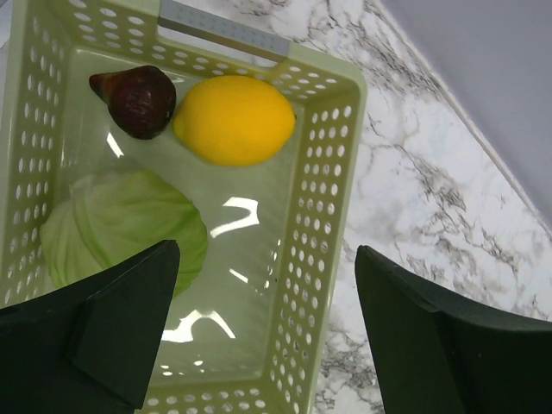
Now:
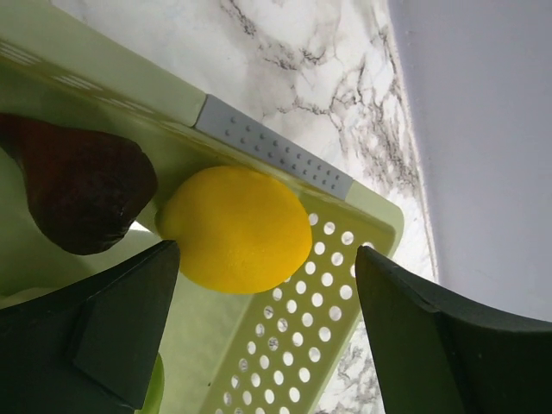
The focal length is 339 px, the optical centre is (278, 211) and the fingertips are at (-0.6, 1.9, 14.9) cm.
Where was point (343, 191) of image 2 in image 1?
[283, 49]
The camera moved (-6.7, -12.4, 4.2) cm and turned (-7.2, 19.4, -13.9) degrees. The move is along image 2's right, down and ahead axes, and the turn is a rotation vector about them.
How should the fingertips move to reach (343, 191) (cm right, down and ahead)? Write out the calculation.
Match in image 1: (283, 49)
Lens distortion: small
Without the rotation = (283, 49) rotated by (7.2, -19.4, 13.9) degrees = (211, -22)
Shift in y = -22 - 191 = -213 px
Pixels from centre = -22 - 211 = -233 px
Depth = (focal length * move down - pixels from centre * move ahead) / shift = (339 * (-12.4) - (-233) * 4.2) / (-213) = (-4203.6 - (-978.6)) / (-213) = -3225 / (-213) = 15.1 cm
Right of the camera = (x - centre x) * depth / focal length = (343 - 278) * 15.1 / 339 = 2.9 cm
Down from the camera = (y - centre y) * depth / focal length = (191 - 211) * 15.1 / 339 = -0.9 cm
Offset = (right, down, depth) - fingertips = (2.9, -0.9, 15.1) - (-0.6, 1.9, 14.9) = (3.5, -2.8, 0.2) cm
Between the fingers? no
